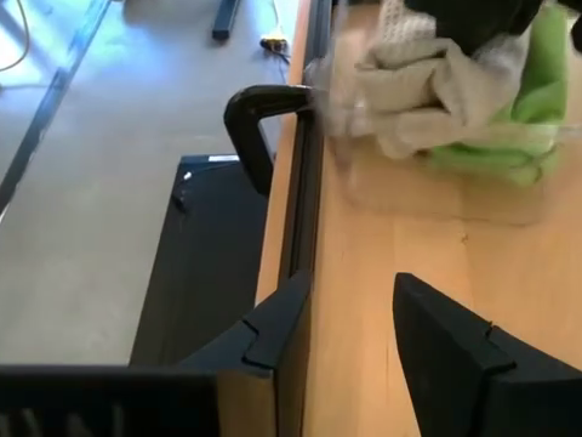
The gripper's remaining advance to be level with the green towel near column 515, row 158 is 15.7 cm.
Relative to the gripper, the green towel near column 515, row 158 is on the right.
